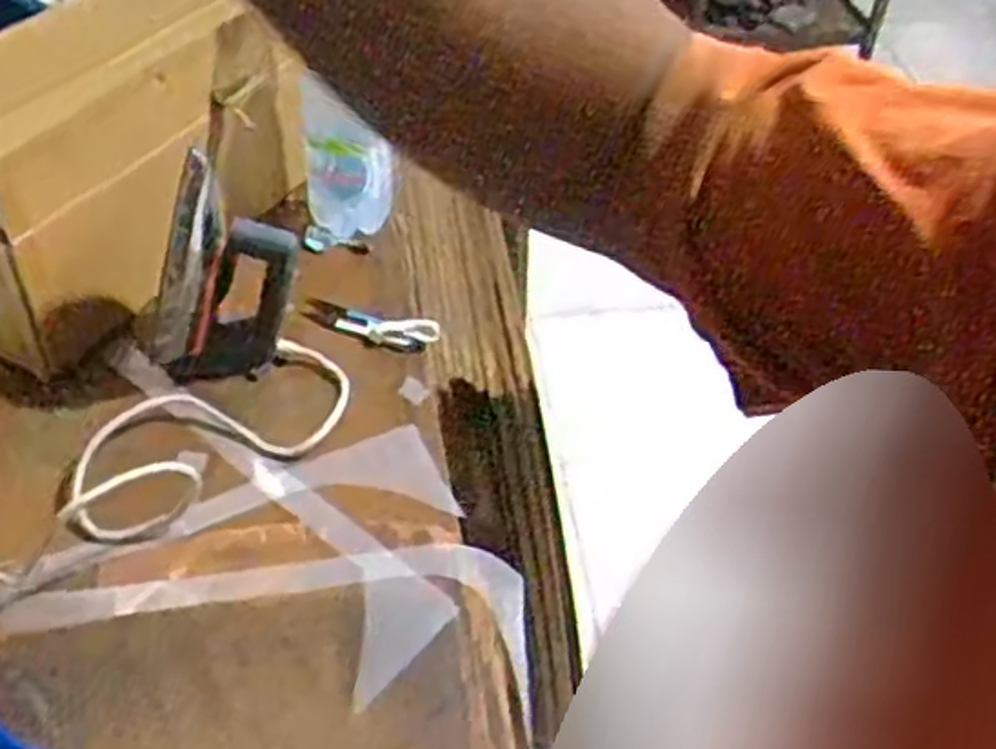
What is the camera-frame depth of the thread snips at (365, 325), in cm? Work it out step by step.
Edge pixels: (306, 314), (440, 337)
Physical size across the view: about 13.1 cm
Size in the image = sqrt((440 - 306)^2 + (337 - 314)^2) = 136 px
Focal length: about 1060 px
Depth = focal length * physical size / size in the image = 1060 * 13.1 / 136 = 102.1 cm
